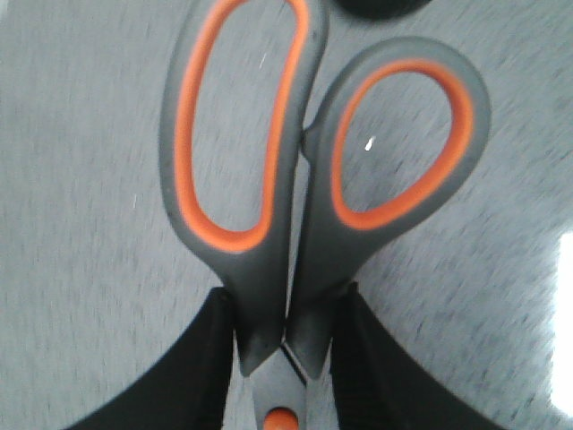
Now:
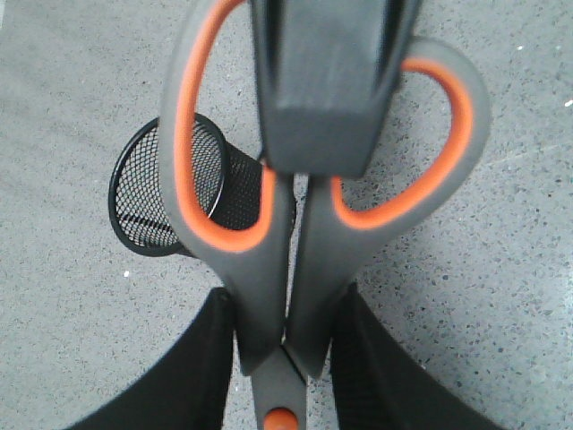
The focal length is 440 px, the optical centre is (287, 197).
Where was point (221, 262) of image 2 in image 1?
moved
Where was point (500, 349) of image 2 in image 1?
out of view
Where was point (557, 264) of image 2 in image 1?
out of view
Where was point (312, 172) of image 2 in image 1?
moved
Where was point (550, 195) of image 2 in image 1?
out of view
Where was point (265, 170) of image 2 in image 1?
moved
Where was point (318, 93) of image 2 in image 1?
moved
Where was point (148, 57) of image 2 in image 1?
out of view
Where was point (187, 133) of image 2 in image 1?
moved
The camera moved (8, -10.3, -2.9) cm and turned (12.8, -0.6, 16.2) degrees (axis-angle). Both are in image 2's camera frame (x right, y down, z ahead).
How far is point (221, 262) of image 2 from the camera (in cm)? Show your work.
Same point in image 1: it moved, so can't triangulate
Depth ≈ 9.9 cm
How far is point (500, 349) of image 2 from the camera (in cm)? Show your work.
Same point in image 1: out of view, so can't triangulate
Depth ≈ 24.7 cm
